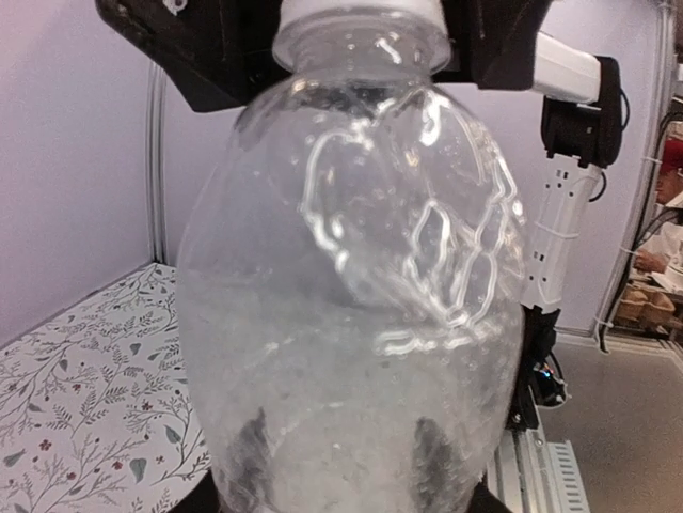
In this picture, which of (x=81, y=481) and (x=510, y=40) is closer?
(x=510, y=40)

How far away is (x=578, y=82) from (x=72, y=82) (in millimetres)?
755

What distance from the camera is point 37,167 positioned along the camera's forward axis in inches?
18.07

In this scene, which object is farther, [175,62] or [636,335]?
[636,335]

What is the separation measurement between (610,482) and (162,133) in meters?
1.026

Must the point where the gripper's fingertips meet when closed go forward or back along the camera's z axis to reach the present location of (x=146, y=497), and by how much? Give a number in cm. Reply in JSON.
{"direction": "forward", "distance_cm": 17.4}

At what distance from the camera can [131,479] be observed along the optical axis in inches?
11.12

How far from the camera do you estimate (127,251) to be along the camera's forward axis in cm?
73.1

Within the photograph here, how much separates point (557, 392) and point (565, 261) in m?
0.231

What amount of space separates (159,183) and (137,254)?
0.577 feet

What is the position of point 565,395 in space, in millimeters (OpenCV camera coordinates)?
(353, 223, 462)

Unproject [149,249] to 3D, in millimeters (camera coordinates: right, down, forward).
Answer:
(-462, -6, 812)

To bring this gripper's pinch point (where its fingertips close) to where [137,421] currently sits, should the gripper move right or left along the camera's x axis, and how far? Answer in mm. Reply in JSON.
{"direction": "left", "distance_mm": 241}

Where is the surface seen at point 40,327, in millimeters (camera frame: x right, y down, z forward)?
(-513, 129, 472)

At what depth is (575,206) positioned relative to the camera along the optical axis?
14.14 inches

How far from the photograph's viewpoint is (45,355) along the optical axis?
417mm

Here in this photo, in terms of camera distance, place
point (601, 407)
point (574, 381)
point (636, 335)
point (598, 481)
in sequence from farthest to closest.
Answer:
point (636, 335)
point (574, 381)
point (601, 407)
point (598, 481)

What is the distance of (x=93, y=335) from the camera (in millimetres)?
491

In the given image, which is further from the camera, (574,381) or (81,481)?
(574,381)

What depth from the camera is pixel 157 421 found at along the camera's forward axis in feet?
1.198

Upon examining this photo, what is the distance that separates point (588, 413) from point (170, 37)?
0.619m

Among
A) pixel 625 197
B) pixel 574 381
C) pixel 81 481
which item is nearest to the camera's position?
pixel 81 481

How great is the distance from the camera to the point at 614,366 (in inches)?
20.97

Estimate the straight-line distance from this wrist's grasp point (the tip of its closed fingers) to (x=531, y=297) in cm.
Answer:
39.5

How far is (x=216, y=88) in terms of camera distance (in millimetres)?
96

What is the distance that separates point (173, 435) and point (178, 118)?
2.131 feet

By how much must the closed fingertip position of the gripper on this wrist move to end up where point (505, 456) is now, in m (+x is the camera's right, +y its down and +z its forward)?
(0.201, 0.194, 0.266)
